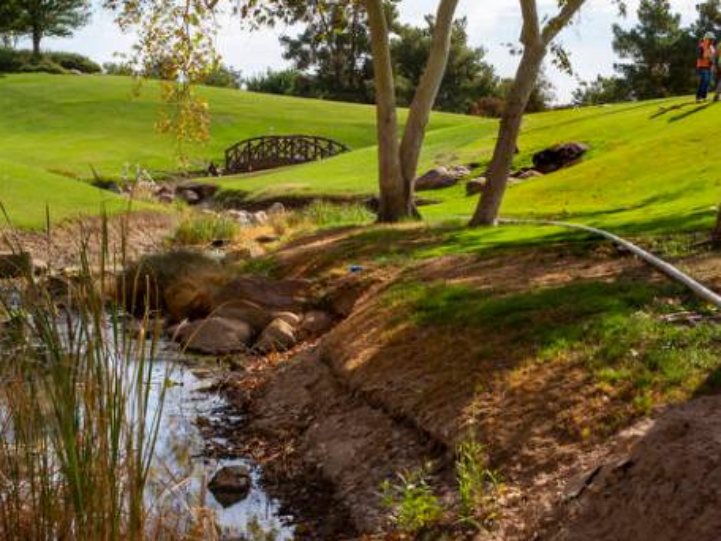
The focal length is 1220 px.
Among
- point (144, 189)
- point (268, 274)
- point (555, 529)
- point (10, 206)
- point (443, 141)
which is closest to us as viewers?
point (555, 529)

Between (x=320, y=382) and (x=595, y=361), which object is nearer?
(x=595, y=361)

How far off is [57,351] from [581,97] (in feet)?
234

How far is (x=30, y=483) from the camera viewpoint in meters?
6.49

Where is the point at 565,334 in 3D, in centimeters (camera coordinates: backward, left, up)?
(-1046, -177, -55)

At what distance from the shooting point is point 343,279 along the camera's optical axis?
18275mm

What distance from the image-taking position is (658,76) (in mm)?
66015

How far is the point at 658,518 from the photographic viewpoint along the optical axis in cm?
658

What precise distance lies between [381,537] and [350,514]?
0.89 metres

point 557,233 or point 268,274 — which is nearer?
point 557,233

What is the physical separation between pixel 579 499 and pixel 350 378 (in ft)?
16.6

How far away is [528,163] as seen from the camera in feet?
123

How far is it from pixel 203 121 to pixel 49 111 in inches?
1726

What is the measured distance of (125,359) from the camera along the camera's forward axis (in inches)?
259

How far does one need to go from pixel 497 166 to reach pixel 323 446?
10.7 meters

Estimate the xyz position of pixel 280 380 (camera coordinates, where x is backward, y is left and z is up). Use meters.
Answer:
(-13.82, 0.90, -1.24)

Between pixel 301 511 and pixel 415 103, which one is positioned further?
pixel 415 103

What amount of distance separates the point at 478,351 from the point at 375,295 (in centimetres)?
495

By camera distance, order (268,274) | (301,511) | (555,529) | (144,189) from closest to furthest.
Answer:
1. (555,529)
2. (301,511)
3. (268,274)
4. (144,189)

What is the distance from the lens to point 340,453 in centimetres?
1038

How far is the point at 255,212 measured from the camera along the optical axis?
3654 centimetres

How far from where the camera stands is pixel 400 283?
15.6 metres

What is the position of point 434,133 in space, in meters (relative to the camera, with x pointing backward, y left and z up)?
(-53.42, -3.24, 6.01)
